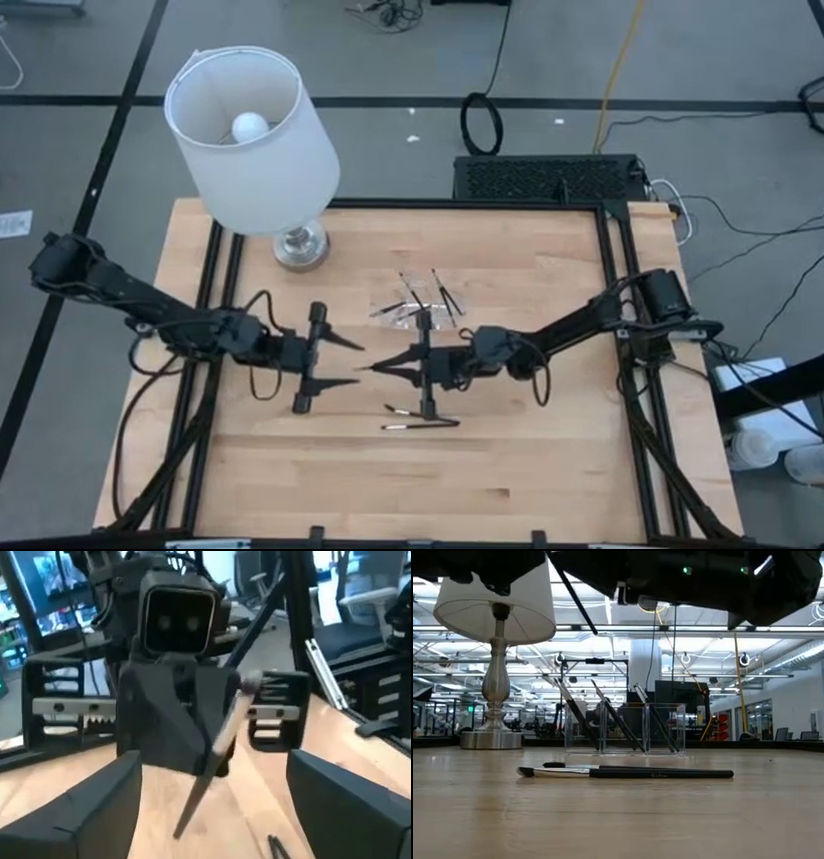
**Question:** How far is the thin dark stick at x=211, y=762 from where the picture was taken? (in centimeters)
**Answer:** 14.4

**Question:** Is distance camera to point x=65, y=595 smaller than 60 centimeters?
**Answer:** no

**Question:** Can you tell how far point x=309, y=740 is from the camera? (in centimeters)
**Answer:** 53.5

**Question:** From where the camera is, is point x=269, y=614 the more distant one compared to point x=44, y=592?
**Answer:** no

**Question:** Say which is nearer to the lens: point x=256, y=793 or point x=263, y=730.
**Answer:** point x=263, y=730

